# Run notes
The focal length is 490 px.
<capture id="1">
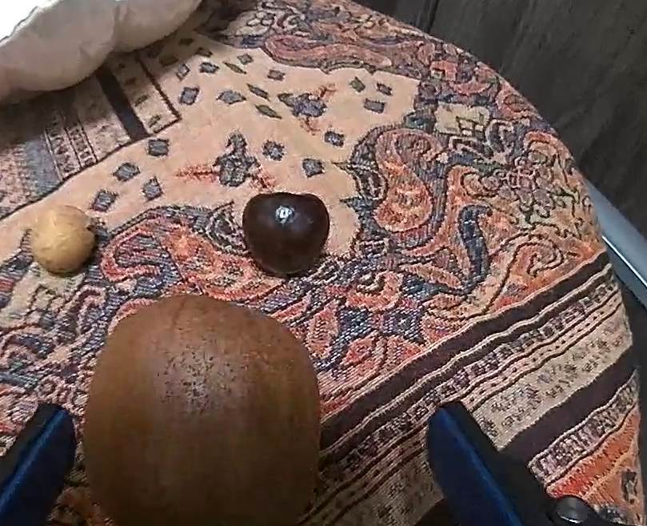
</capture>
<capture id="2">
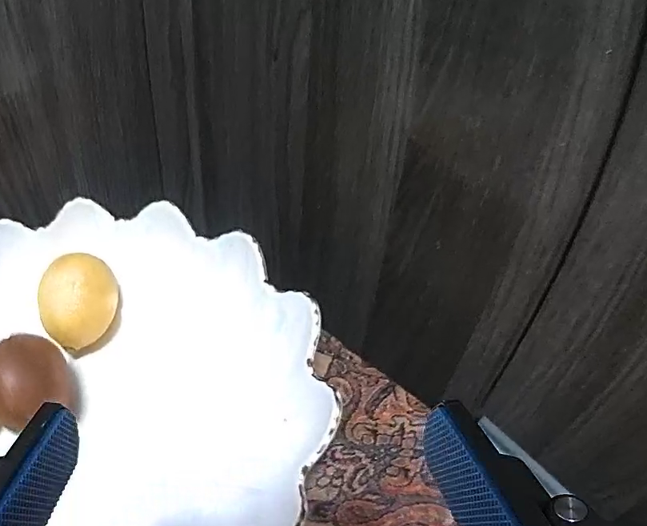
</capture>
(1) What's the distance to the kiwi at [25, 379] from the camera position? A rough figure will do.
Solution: 22 cm
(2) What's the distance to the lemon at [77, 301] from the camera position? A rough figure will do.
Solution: 27 cm
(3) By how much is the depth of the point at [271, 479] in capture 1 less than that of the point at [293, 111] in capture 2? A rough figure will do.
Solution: 27 cm
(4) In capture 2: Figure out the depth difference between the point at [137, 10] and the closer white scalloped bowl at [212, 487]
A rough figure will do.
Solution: 15 cm
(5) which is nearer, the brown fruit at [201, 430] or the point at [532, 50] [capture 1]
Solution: the brown fruit at [201, 430]
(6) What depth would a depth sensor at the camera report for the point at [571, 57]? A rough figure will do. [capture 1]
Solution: 26 cm
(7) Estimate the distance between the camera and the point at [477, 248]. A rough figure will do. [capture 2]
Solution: 29 cm
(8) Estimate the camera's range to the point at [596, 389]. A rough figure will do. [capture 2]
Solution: 26 cm
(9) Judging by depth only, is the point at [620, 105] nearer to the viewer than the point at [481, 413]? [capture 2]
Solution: yes
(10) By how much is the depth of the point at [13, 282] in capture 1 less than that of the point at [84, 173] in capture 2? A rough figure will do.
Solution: 29 cm
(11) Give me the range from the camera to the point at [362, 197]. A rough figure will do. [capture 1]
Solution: 19 cm
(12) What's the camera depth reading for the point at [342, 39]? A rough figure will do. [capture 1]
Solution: 25 cm
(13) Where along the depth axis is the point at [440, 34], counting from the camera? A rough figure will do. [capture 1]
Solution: 32 cm
